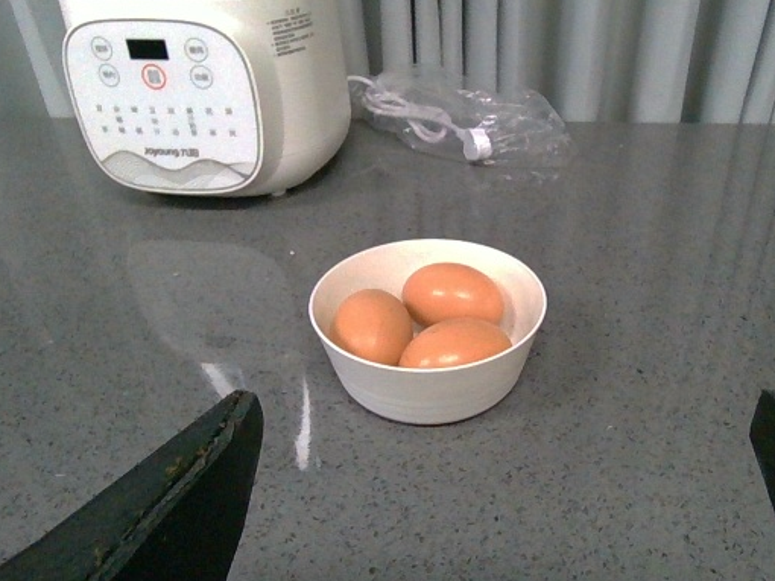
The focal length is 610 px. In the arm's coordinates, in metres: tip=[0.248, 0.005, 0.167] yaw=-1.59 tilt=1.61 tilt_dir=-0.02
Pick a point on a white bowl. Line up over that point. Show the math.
White bowl: pixel (417, 390)
Going straight down, the gripper lands: below the image
Offset right in the image ~ -0.025 m
Offset up in the image ~ 0.139 m
Image right, in the arm's axes = (cos(yaw), sin(yaw)) = (cos(-1.59), sin(-1.59)) = (-0.019, -1.000)
Image up, in the arm's axes = (-sin(yaw), cos(yaw)) = (1.000, -0.019)
Move = offset right * image right + offset up * image up = -0.025 * (-0.019, -1.000) + 0.139 * (1.000, -0.019) = (0.139, 0.022) m
Target = tip + move = (0.248, 0.005) + (0.139, 0.022) = (0.387, 0.027) m
Length of the move = sqrt(0.139**2 + 0.022**2) = 0.141 m
Lined up to begin with (within 0.02 m)? 0.141 >= 0.02, so no
